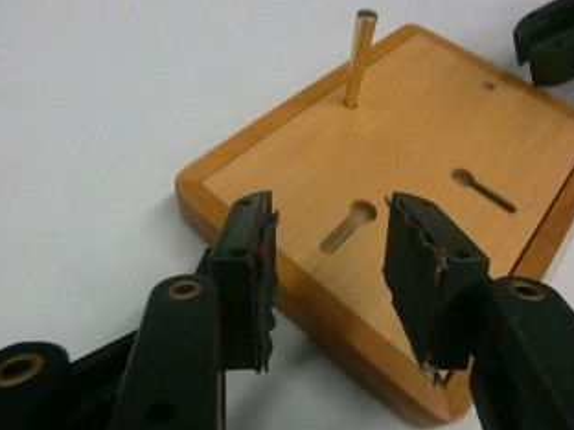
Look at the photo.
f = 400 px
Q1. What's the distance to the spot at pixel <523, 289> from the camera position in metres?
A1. 0.068

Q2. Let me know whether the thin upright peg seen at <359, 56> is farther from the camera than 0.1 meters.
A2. yes

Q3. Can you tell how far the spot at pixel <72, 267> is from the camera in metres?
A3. 0.146

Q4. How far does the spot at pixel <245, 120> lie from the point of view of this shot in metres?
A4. 0.197

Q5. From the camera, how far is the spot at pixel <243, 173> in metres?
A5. 0.152

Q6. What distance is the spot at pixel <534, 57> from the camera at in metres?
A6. 0.195

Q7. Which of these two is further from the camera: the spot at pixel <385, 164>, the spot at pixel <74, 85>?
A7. spot at pixel <74, 85>

